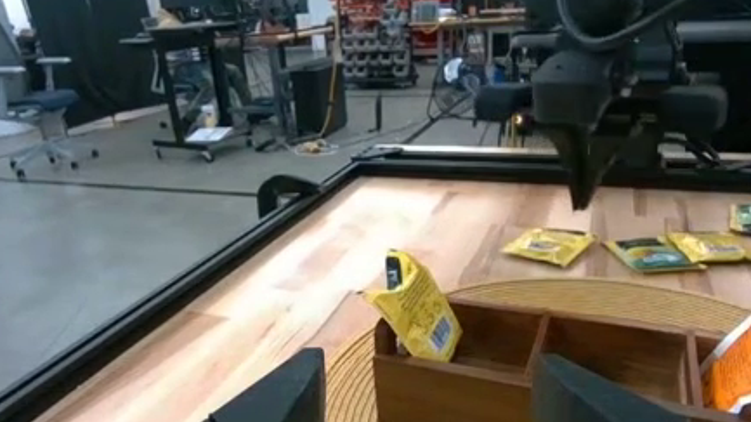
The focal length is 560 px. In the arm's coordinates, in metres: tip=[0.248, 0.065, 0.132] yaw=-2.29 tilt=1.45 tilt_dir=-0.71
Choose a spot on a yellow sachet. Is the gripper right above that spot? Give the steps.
Yellow sachet: at (417, 308)
Where the gripper would land: below the picture
Gap right in the picture ≈ 0.000 m
Gap up in the picture ≈ 0.176 m
Picture right, in the arm's axes = (cos(yaw), sin(yaw)) = (cos(-2.29), sin(-2.29)) = (-0.659, -0.752)
Picture up, in the arm's axes = (-sin(yaw), cos(yaw)) = (0.752, -0.659)
Move = gap right × picture right + gap up × picture up = 0.000 × (-0.659, -0.752) + 0.176 × (0.752, -0.659) = (0.132, -0.116) m
Target = tip + move = (0.248, 0.065) + (0.132, -0.116) = (0.380, -0.051) m
Distance to move = √(0.132² + (-0.116)²) = 0.176 m
Lined up (within 0.02 m)? 0.176 ≥ 0.02, so no
